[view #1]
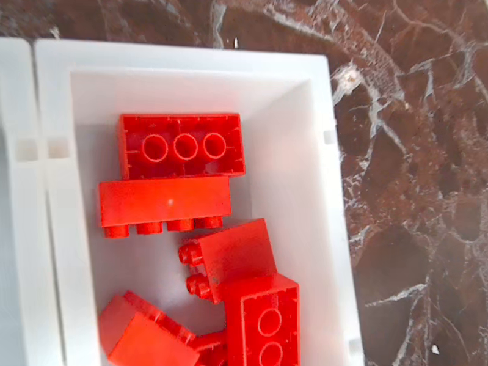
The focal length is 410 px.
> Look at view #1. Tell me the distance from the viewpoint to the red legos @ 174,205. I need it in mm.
199mm.
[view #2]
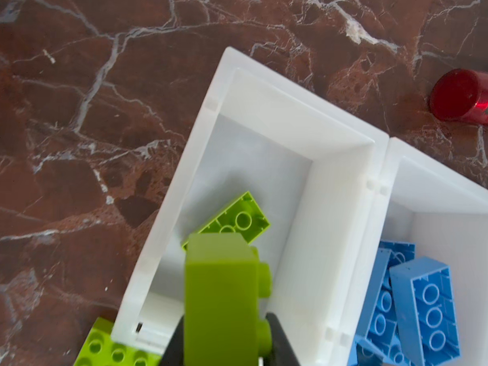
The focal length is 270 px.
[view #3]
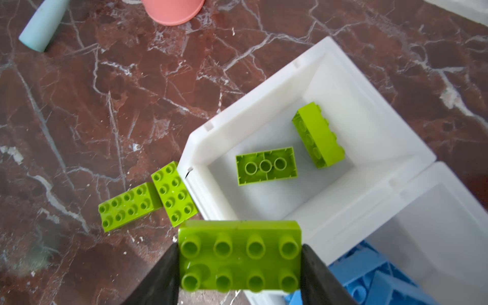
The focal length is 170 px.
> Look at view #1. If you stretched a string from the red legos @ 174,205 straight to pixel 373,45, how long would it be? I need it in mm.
197mm.
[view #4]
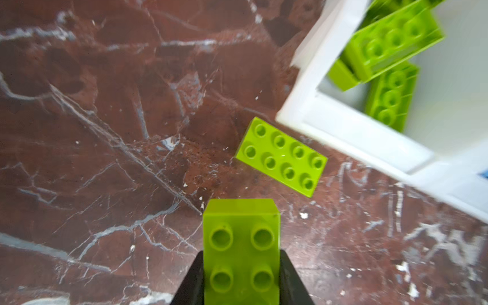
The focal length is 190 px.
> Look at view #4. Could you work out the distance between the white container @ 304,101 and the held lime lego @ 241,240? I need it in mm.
84mm.
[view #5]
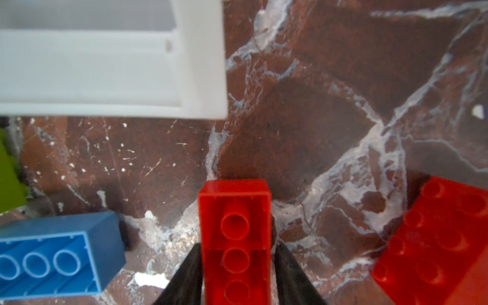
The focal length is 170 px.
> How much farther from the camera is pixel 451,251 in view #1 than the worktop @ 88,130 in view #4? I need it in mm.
176mm.
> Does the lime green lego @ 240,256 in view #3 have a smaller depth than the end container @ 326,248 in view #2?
Yes.
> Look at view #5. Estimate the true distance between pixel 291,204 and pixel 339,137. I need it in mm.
43mm.
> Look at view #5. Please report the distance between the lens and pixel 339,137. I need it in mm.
92mm.
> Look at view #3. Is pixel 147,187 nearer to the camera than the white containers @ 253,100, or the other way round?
The white containers @ 253,100.
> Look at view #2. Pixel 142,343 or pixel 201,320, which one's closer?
Pixel 201,320.
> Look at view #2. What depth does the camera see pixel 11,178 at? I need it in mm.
187mm.
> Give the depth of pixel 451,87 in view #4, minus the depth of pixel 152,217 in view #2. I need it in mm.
-70mm.
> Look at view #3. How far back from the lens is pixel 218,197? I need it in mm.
182mm.
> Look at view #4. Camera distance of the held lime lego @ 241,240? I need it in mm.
77mm.
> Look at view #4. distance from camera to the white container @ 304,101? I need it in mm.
119mm.
